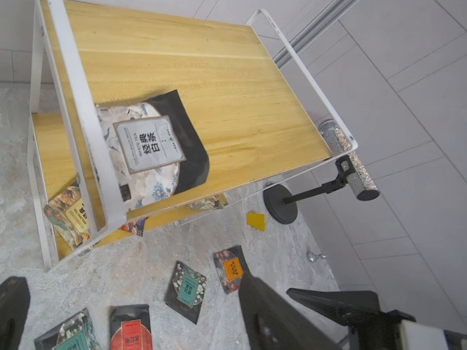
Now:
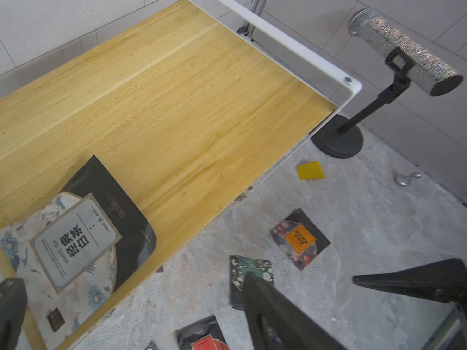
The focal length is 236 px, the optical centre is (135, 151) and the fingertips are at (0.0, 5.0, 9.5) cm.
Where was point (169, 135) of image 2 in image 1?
[226, 111]
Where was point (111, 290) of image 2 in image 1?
[171, 193]
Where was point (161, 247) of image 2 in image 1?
[210, 181]
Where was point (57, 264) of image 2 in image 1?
[133, 152]
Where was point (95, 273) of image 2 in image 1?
[161, 174]
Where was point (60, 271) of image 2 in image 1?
[134, 159]
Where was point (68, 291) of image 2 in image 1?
[139, 176]
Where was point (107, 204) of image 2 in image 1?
[178, 131]
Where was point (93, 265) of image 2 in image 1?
[161, 168]
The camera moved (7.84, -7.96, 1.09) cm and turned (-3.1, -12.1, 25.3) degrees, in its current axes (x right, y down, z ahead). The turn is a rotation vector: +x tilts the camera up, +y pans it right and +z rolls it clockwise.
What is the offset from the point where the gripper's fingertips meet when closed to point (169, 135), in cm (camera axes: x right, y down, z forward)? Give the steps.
In image 1: (226, 111)
Lens distortion: small
Corrected for the turn = (226, 111) rotated by (3.1, 12.1, -25.3) degrees = (256, 42)
Disparity in y = 42 - 135 = -93 px
Pixels from centre = 42 - 151 = -109 px
Depth = (focal length × move down - pixels from centre × move ahead) / disparity = (236 × (-7.96) - (-109) × 1.09) / (-93) = (-1878.56 - (-118.81)) / (-93) = -1759.75 / (-93) = 18.9 cm
Right of the camera = (x - centre x) × depth / focal length = (169 - 135) × 18.9 / 236 = 2.7 cm
Down from the camera = (y - centre y) × depth / focal length = (135 - 151) × 18.9 / 236 = -1.3 cm
From the fingertips = (right, down, depth) - fingertips = (2.7, -1.3, 18.9) - (0.0, 5.0, 9.5) = (2.7, -6.3, 9.4) cm
Is that point where the fingertips would close? no
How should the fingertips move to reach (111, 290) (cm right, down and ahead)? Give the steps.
In image 1: (171, 193)
Lens distortion: small
Corrected for the turn = (171, 193) rotated by (3.1, 12.1, -25.3) degrees = (235, 151)
Disparity in y = 151 - 290 = -139 px
Pixels from centre = 151 - 151 = 0 px
Depth = (focal length × move down - pixels from centre × move ahead) / disparity = (236 × (-7.96) - 0 × 1.09) / (-139) = (-1878.56 - 0) / (-139) = -1878.56 / (-139) = 13.5 cm
Right of the camera ≈ -1.3 cm
Down from the camera ≈ 7.4 cm
From the fingertips = (right, down, depth) - fingertips = (-1.3, 7.4, 13.5) - (0.0, 5.0, 9.5) = (-1.3, 2.4, 4.0) cm
Is that point where the fingertips would close? no
